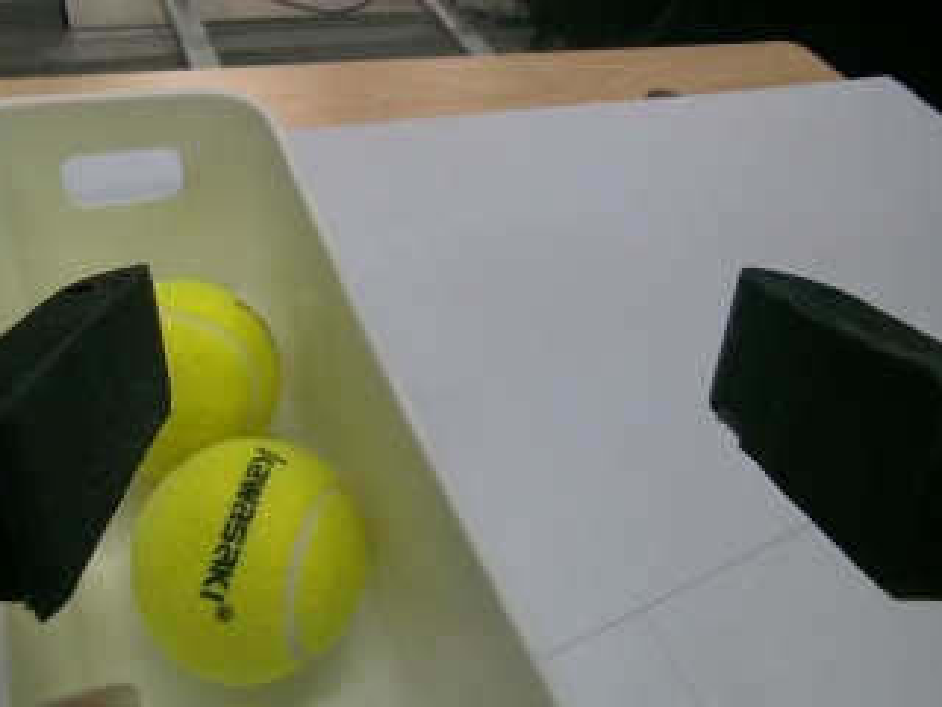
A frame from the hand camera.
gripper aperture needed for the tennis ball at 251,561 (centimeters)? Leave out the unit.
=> 6.1
